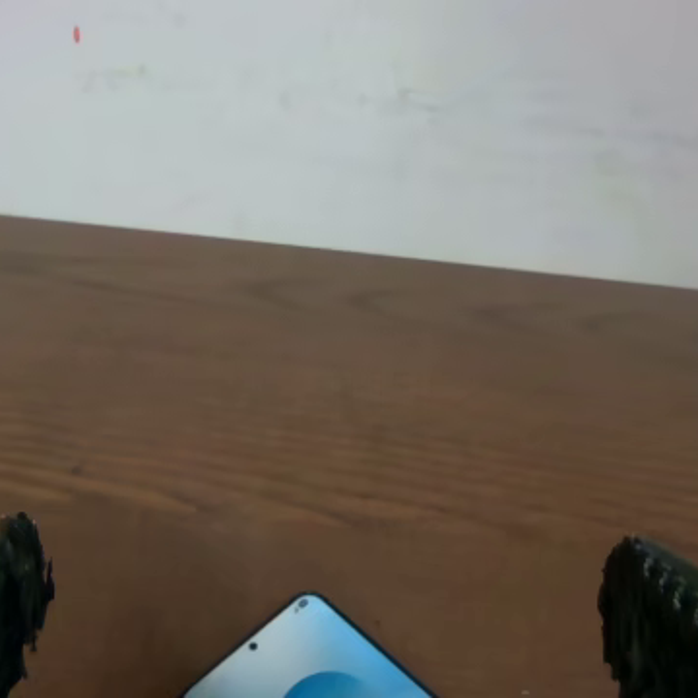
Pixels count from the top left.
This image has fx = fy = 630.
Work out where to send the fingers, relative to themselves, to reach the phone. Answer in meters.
left 0.005, then down 0.145, then forward 0.097
